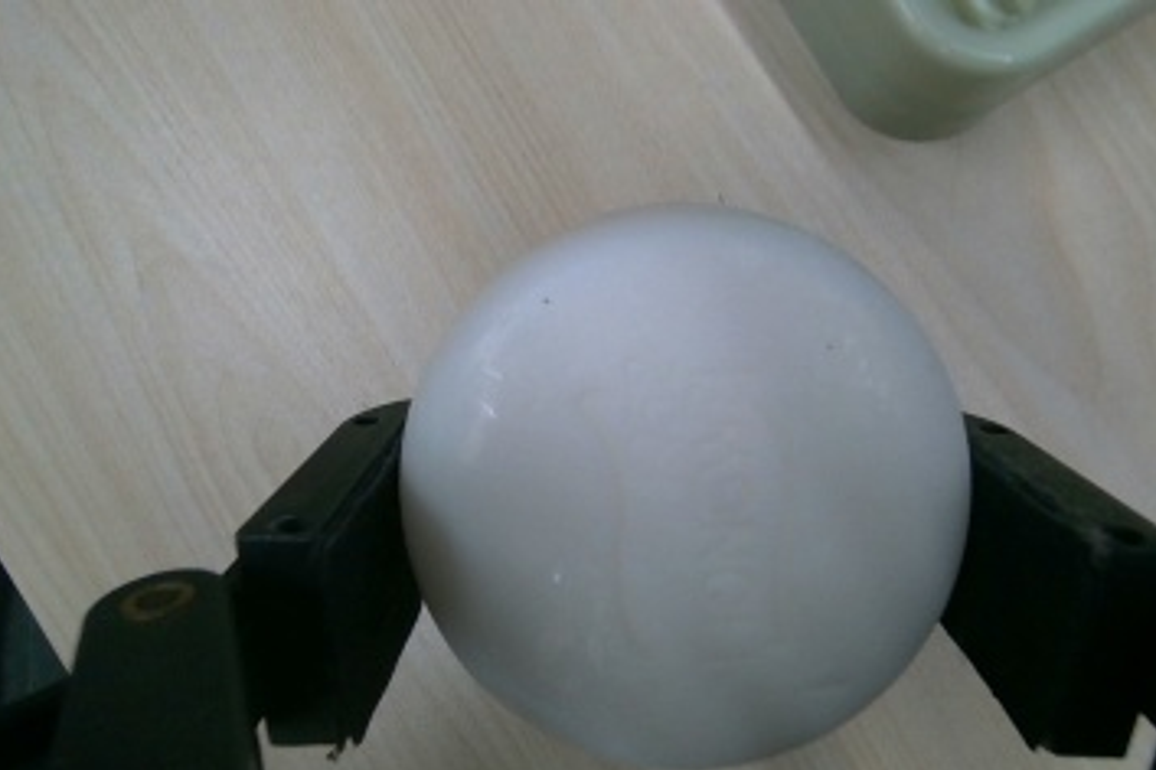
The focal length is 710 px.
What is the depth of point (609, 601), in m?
0.072
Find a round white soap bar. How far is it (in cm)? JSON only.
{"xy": [687, 464], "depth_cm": 7.0}
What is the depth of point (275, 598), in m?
0.066
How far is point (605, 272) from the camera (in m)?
0.073
